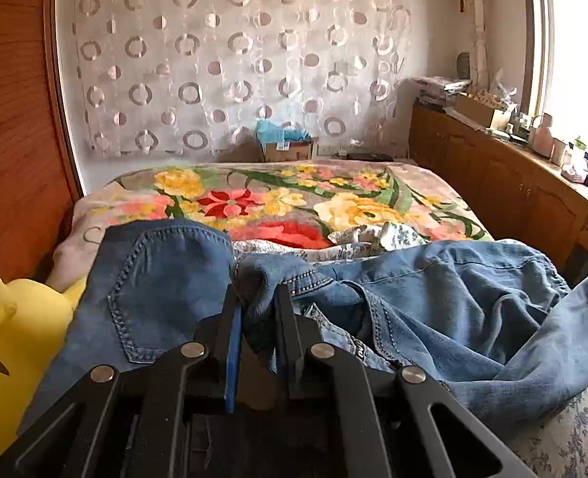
(1) Which is the far one, the floral blanket located at x=290, y=202 or the spot at x=474, y=167? Use a full sentence.
Solution: For the floral blanket located at x=290, y=202 versus the spot at x=474, y=167, the deeper object is the spot at x=474, y=167.
(2) Depth to the spot at x=47, y=236, please. Use a full sentence.
Solution: Measured from the camera, the spot at x=47, y=236 is 0.7 m away.
(3) Which of the spot at x=205, y=328 and the spot at x=41, y=336 is the camera farther from? Use a full sentence.
Solution: In this photo, of the spot at x=205, y=328 and the spot at x=41, y=336, the more distant one is the spot at x=41, y=336.
(4) How much distance lies between the spot at x=293, y=19 and the floral blanket located at x=290, y=202, point to point? Use a full sentence.
Solution: The real-world distance between the spot at x=293, y=19 and the floral blanket located at x=290, y=202 is approximately 1.3 m.
(5) How far is it from the spot at x=47, y=236 over to the spot at x=205, y=328? Use a full sentence.
Solution: The distance of the spot at x=47, y=236 from the spot at x=205, y=328 is about 0.9 m.
